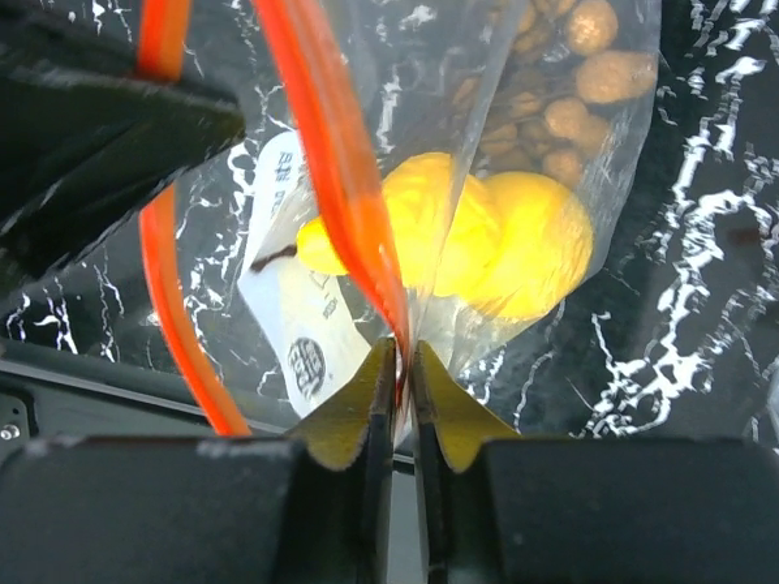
Side offset from my fingertips to the zipper @ <321, 137> (centimeters)?

left by 1.8 cm

Robot, how far forward along the approach axis is the zipper @ <321, 137> from your fingertips (centimeters)?

approx. 1.7 cm

